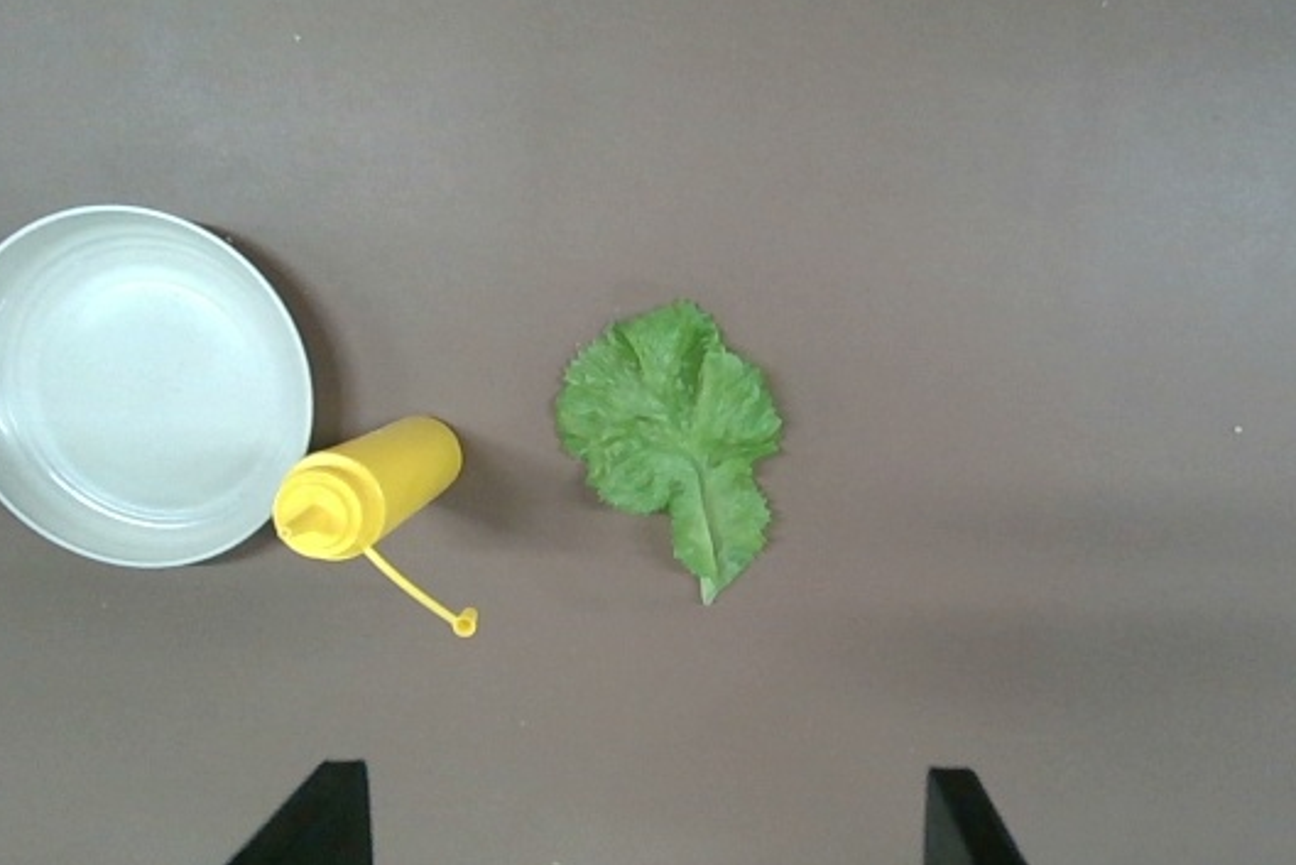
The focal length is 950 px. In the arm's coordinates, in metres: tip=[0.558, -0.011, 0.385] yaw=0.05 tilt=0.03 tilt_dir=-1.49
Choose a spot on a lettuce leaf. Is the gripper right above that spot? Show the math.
Lettuce leaf: at (672, 422)
Where the gripper would land: (692, 458)
Gap right in the image ~ -0.011 m
Gap up in the image ~ 0.020 m
Image right, in the arm's axes = (cos(yaw), sin(yaw)) = (cos(0.05), sin(0.05)) = (0.999, 0.050)
Image up, in the arm's axes = (-sin(yaw), cos(yaw)) = (-0.050, 0.999)
Move = gap right * image right + gap up * image up = -0.011 * (0.999, 0.050) + 0.020 * (-0.050, 0.999) = (-0.012, 0.019) m
New position = tip + move = (0.558, -0.011) + (-0.012, 0.019) = (0.546, 0.008) m
Distance to move = sqrt((-0.012)**2 + 0.019**2) = 0.022 m
Lined up (within 0.02 m)? 0.022 >= 0.02, so no
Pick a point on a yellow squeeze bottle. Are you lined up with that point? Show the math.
Yellow squeeze bottle: at (351, 491)
Where the gripper would land: (692, 458)
Gap right in the image ~ -0.141 m
Gap up in the image ~ 0.008 m (measured in the arm's xy plane; from this camera angle, the point appears below the landing spot)
Image right, in the arm's axes = (cos(yaw), sin(yaw)) = (cos(0.05), sin(0.05)) = (0.999, 0.050)
Image up, in the arm's axes = (-sin(yaw), cos(yaw)) = (-0.050, 0.999)
Move = gap right * image right + gap up * image up = -0.141 * (0.999, 0.050) + 0.008 * (-0.050, 0.999) = (-0.141, 0.001) m
New position = tip + move = (0.558, -0.011) + (-0.141, 0.001) = (0.417, -0.010) m
Distance to move = sqrt((-0.141)**2 + 0.001**2) = 0.141 m
Lined up (within 0.02 m)? 0.141 >= 0.02, so no
